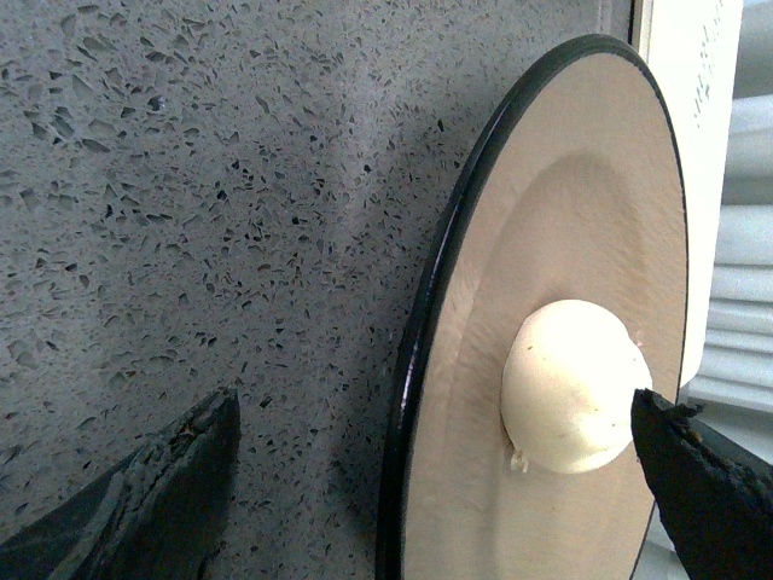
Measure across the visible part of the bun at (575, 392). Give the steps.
Physical span ≈ 5.5 cm
Opposite edges: (570, 474), (582, 300)
Span in the image = sqrt((582 - 570)^2 + (474 - 300)^2) = 174 px
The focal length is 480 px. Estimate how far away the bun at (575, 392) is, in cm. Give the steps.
Depth = focal length * physical span / span in the image = 480 * 5.5 / 174 = 15.2 cm
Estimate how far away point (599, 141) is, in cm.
15.4
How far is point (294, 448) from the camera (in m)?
0.127
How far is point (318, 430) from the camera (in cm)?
13.2
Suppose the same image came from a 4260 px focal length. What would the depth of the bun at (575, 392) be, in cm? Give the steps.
Depth = focal length * physical span / span in the image = 4260 * 5.5 / 174 = 134.7 cm
